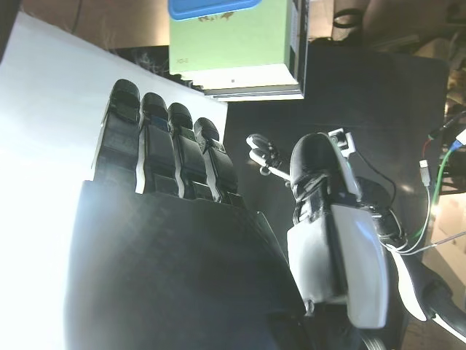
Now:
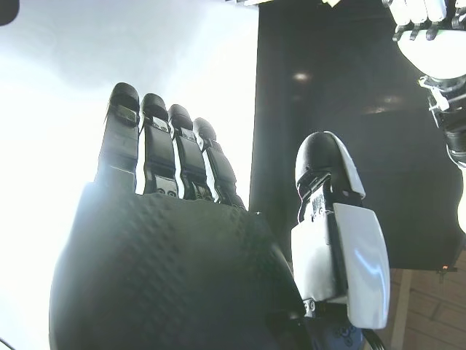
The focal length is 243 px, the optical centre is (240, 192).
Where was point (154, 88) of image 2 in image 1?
hidden
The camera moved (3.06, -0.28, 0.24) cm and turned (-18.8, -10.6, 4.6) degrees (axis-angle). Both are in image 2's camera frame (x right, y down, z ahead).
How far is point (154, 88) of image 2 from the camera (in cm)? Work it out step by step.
Match in image 1: hidden, so can't triangulate
Depth by eye ≈ 45.1 cm
